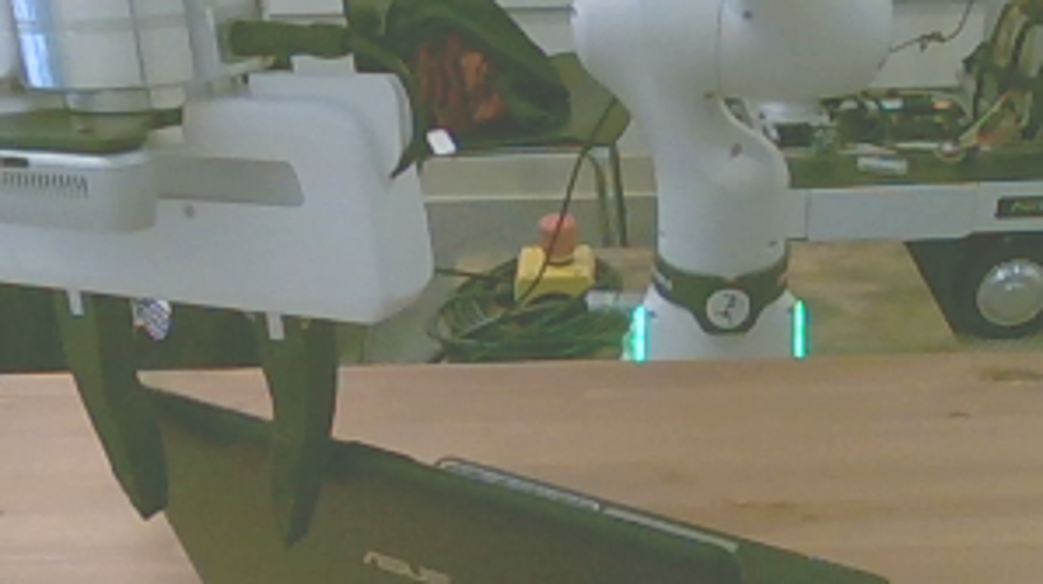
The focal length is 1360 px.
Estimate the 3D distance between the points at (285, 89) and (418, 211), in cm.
5.8
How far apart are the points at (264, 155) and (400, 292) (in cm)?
6.2
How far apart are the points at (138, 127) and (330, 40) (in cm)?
7.3
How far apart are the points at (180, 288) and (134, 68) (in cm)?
8.1
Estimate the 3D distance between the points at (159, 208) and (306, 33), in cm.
8.3
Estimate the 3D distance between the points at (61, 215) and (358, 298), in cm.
12.6
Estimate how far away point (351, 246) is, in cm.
44.0
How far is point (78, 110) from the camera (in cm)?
45.2
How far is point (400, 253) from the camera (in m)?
0.448
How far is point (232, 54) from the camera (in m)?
0.443
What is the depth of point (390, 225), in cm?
44.1
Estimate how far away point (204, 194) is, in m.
0.459
